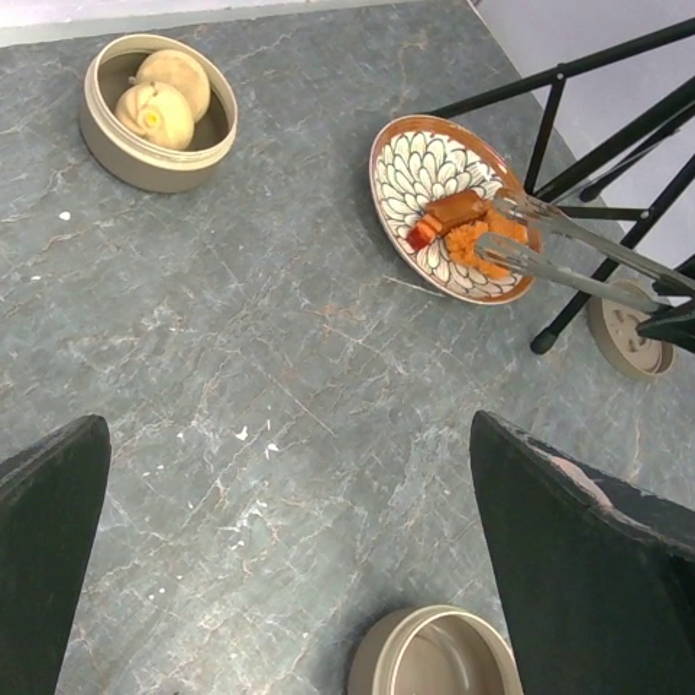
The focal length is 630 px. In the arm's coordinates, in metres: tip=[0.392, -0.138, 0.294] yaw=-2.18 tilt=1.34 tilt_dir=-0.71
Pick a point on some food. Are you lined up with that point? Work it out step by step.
Food: pixel (151, 109)
Going straight down, the gripper lands at: (105, 560)
Offset right in the picture ≈ -0.015 m, after correcting for the viewing angle (in raw pixels, the point is right of the landing spot)
Offset up in the picture ≈ 0.306 m
Picture right, in the arm's axes = (cos(yaw), sin(yaw)) = (cos(-2.18), sin(-2.18)) = (-0.572, -0.820)
Picture up, in the arm's axes = (-sin(yaw), cos(yaw)) = (0.820, -0.572)
Move = offset right × picture right + offset up × picture up = -0.015 × (-0.572, -0.820) + 0.306 × (0.820, -0.572) = (0.259, -0.163) m
Goal = tip + move = (0.392, -0.138) + (0.259, -0.163) = (0.651, -0.301) m
Distance to move = √(0.259² + (-0.163)²) = 0.306 m
Lined up (within 0.02 m)? 0.306 ≥ 0.02, so no
